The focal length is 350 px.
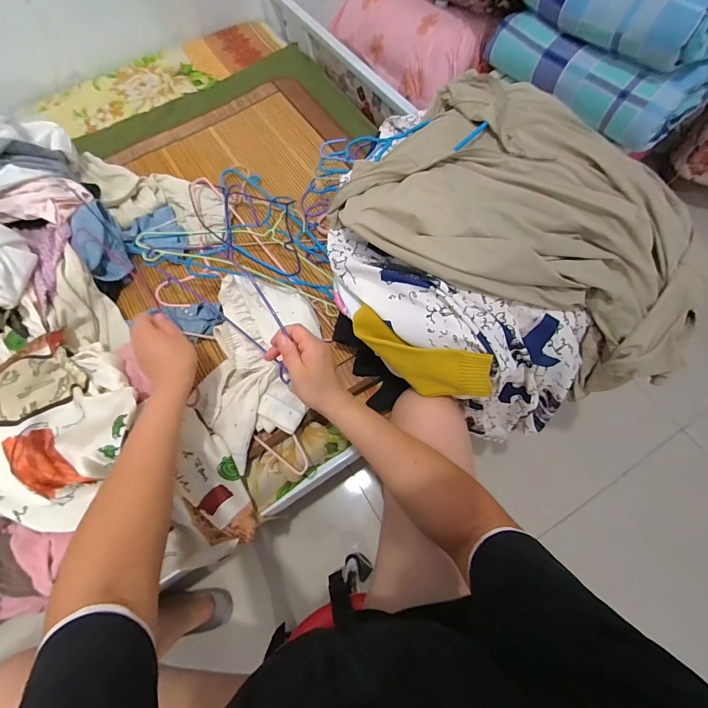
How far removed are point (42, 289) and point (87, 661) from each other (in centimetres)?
57.1

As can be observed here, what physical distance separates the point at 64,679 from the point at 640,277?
0.672 meters

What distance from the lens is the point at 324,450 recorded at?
1.920 feet

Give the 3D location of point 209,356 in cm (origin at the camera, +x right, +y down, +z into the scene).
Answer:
(-25.5, 0.5, 62.0)

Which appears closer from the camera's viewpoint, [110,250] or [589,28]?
[110,250]

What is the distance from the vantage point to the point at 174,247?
68.2 cm

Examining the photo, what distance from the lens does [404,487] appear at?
0.419 meters

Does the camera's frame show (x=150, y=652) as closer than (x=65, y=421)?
Yes

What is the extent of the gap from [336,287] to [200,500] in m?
0.375

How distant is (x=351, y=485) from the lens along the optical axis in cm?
93.0

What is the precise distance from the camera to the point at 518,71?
3.015 ft

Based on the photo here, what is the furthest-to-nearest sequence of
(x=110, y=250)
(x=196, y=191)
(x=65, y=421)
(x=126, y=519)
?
(x=196, y=191)
(x=110, y=250)
(x=65, y=421)
(x=126, y=519)

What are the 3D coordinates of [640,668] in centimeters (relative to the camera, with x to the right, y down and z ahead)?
(20.0, 22.0, 24.5)

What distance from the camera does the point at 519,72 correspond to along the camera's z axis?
0.914 meters

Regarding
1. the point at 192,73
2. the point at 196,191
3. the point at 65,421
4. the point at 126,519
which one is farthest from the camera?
the point at 192,73

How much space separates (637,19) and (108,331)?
1.160 m

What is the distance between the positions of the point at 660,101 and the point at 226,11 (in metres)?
1.167

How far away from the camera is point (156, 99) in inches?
37.14

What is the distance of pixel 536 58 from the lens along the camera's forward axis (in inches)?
34.06

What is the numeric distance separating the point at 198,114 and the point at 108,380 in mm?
730

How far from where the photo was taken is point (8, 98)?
3.025 ft

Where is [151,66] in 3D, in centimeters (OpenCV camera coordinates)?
(-57.7, -82.2, 100.1)

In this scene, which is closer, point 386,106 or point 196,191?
point 196,191
